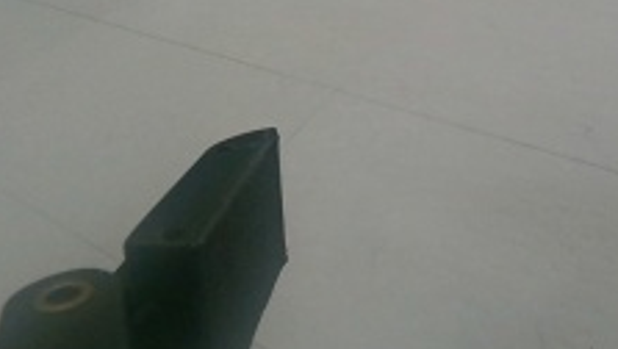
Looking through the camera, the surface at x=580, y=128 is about 181 millimeters away.
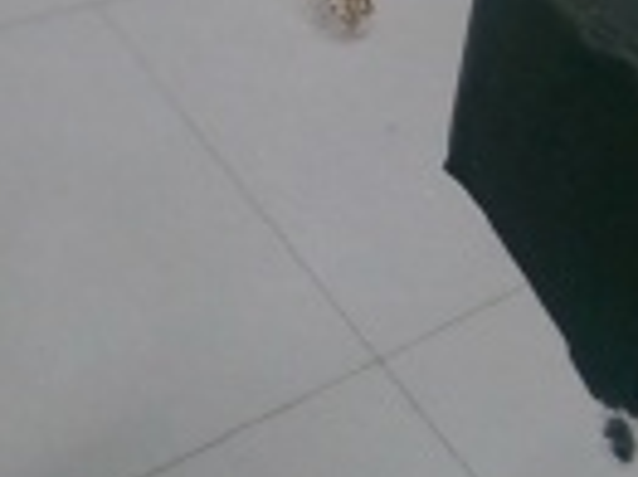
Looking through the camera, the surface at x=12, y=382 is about 154 millimeters away.
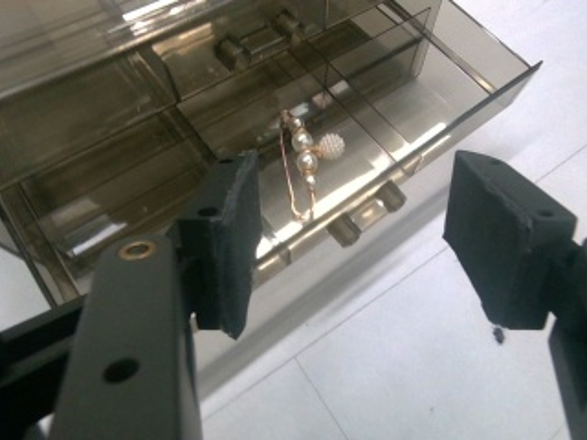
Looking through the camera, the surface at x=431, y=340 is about 180 millimeters away.
